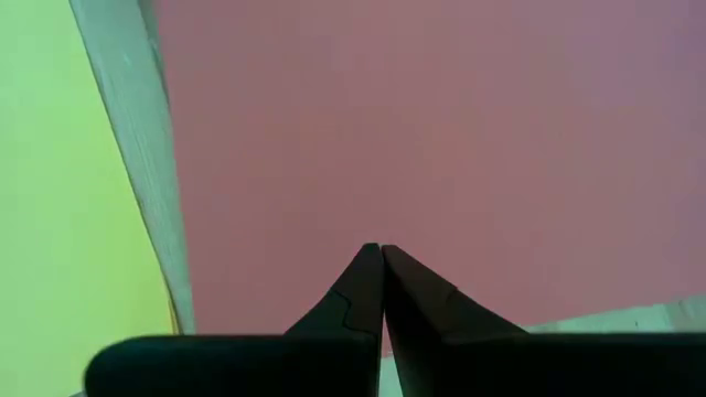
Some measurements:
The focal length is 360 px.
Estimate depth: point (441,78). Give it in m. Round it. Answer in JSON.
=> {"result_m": 0.19}
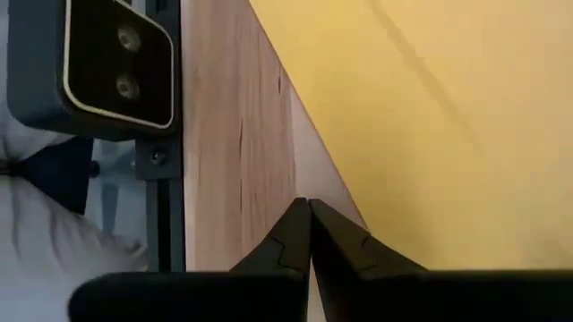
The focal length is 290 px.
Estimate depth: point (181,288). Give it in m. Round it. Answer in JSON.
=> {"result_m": 0.03}
